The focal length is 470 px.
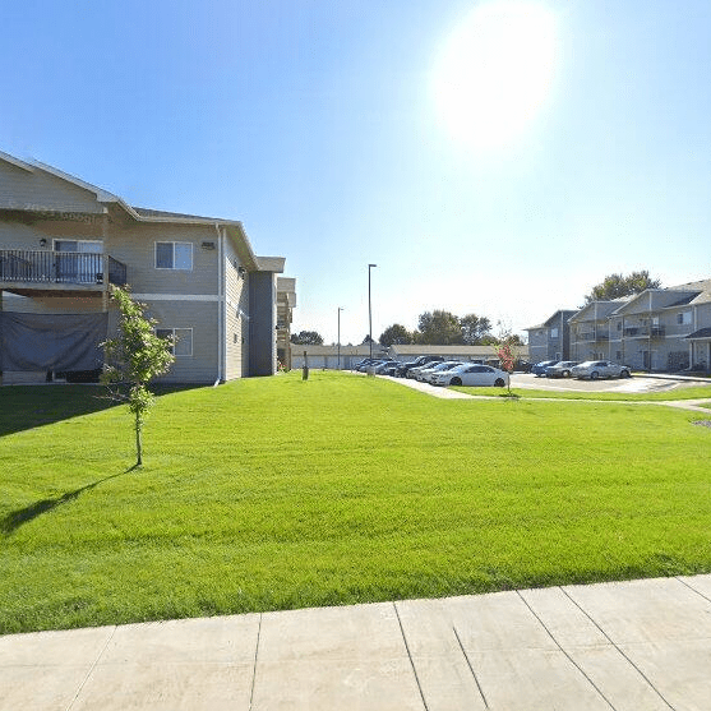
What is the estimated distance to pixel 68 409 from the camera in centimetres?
1306

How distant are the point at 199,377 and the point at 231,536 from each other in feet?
51.2

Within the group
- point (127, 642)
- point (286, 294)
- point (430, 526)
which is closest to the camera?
point (127, 642)

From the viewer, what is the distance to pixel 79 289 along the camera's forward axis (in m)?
17.7

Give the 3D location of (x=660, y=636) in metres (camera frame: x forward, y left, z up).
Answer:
(3.37, -2.25, -2.07)

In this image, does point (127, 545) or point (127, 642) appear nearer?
point (127, 642)

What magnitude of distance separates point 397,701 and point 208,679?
1208 millimetres

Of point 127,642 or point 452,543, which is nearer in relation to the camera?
point 127,642

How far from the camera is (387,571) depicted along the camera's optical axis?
14.0 ft

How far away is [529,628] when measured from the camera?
346cm

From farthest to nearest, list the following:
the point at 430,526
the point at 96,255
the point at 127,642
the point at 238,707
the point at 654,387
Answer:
the point at 654,387 > the point at 96,255 > the point at 430,526 > the point at 127,642 > the point at 238,707

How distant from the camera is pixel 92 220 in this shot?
1890 cm

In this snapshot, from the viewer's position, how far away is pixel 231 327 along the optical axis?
22.1 metres

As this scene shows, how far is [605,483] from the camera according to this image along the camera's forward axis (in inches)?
265

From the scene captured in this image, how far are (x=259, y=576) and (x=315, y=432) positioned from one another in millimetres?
6090

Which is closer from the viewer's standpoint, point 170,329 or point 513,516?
point 513,516

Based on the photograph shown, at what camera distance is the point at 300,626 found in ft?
11.5

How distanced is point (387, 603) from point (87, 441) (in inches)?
299

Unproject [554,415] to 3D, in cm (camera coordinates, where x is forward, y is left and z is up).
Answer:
(1361, -586, -178)

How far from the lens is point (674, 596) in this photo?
390 cm

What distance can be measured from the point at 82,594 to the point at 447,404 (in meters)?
13.4

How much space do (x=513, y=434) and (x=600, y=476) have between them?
325cm

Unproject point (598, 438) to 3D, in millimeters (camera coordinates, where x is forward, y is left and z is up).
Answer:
(9867, -5182, -1786)
